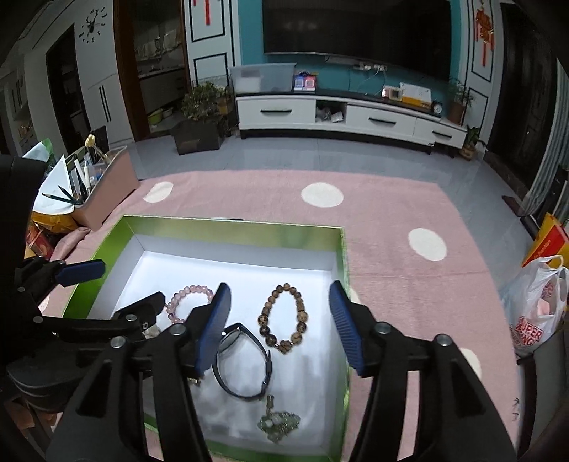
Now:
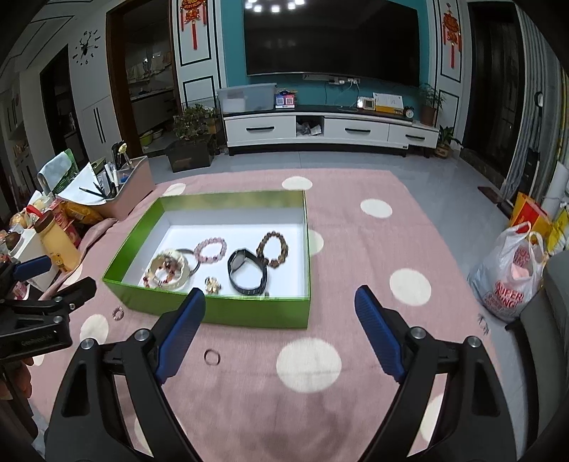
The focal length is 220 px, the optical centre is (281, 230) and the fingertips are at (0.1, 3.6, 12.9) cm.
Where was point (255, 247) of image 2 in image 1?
[257, 313]
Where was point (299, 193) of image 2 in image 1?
[333, 228]
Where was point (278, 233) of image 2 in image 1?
[295, 288]
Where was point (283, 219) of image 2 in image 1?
[304, 264]
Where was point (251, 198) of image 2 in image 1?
[259, 229]
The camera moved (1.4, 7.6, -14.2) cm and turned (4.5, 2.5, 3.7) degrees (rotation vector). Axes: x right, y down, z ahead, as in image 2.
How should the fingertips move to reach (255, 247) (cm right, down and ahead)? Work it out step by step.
Same point in image 1: (257, 313)
Lens distortion: small
With the camera's turn undone = (257, 313) rotated by (-4.5, -2.5, -3.7) degrees = (252, 336)
Parallax in y = 336 - 247 = 89 px
Pixels from centre = 336 - 230 = 106 px
Depth = (focal length * move down - pixels from centre * move ahead) / parallax = (220 * 7.6 - 106 * (-14.2)) / 89 = (1672 - (-1505.2)) / 89 = 3177.2 / 89 = 35.7 cm
Right of the camera = (x - centre x) * depth / focal length = (255 - 281) * 35.7 / 220 = -4.2 cm
Down from the camera = (y - centre y) * depth / focal length = (247 - 230) * 35.7 / 220 = 2.8 cm
Offset = (right, down, depth) - fingertips = (-4.2, 2.8, 35.7) - (0.1, 3.6, 12.9) = (-4.3, -0.8, 22.8) cm
Would closing now pinch that exact spot? no
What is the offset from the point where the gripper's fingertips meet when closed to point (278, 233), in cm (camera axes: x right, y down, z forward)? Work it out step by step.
Same point in image 1: (295, 288)
Lens distortion: small
With the camera's turn undone = (295, 288) rotated by (-4.5, -2.5, -3.7) degrees = (290, 306)
Parallax in y = 306 - 233 = 73 px
Pixels from centre = 306 - 230 = 76 px
Depth = (focal length * move down - pixels from centre * move ahead) / parallax = (220 * 7.6 - 76 * (-14.2)) / 73 = (1672 - (-1079.2)) / 73 = 2751.2 / 73 = 37.7 cm
Right of the camera: about -0.4 cm
Down from the camera: about 0.4 cm
Offset = (right, down, depth) - fingertips = (-0.4, 0.4, 37.7) - (0.1, 3.6, 12.9) = (-0.5, -3.2, 24.8) cm
Would closing now pinch that exact spot? no
